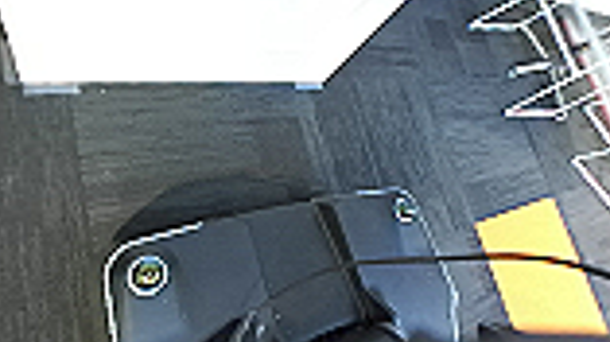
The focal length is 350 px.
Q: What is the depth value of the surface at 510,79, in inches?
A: Approximately 73.8 in.
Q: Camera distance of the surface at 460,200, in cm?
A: Approximately 136.0 cm.
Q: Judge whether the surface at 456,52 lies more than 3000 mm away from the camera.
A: No.
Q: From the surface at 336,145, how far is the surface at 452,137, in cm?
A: Approximately 61.0 cm.
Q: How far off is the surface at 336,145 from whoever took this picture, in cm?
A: Approximately 113.1 cm.
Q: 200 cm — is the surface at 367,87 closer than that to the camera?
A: Yes.
